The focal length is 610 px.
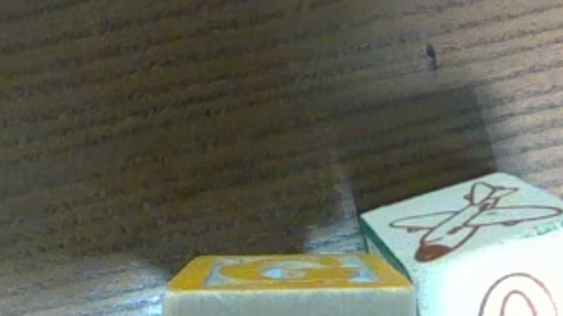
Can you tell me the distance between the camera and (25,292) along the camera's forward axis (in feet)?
0.370

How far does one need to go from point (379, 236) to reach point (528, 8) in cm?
5.3

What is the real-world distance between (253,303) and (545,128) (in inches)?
3.10

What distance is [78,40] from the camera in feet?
0.347

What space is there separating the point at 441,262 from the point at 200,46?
0.181 ft

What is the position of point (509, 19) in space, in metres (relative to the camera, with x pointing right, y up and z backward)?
(0.044, 0.027, -0.116)

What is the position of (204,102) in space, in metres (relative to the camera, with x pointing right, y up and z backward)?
(-0.014, 0.010, -0.111)

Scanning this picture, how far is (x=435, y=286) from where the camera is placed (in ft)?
0.301

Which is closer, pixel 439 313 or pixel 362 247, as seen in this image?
pixel 439 313

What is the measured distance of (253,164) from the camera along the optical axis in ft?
0.375

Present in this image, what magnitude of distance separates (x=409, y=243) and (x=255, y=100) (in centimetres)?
3.8

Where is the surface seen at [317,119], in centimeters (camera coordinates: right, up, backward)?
(0.7, 0.7, -11.5)

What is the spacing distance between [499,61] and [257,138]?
0.049 metres

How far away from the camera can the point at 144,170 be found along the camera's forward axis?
112 mm

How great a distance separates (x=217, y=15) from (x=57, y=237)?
1.95 inches

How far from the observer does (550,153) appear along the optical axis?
0.403 feet

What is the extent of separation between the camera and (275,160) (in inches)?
4.52

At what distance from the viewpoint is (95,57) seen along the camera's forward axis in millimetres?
107

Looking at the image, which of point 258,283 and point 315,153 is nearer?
point 258,283

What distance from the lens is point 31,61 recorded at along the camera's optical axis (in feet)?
0.345
